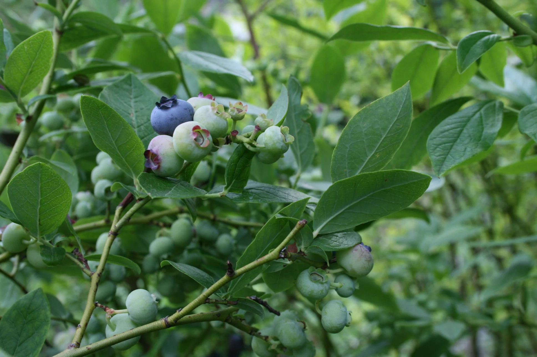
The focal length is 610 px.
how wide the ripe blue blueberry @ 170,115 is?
14 millimetres
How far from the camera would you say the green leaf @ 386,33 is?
248 millimetres
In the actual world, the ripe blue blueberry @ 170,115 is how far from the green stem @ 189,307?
59 millimetres
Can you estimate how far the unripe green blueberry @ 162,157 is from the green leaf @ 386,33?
116 millimetres
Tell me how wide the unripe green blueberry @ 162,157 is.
13 millimetres
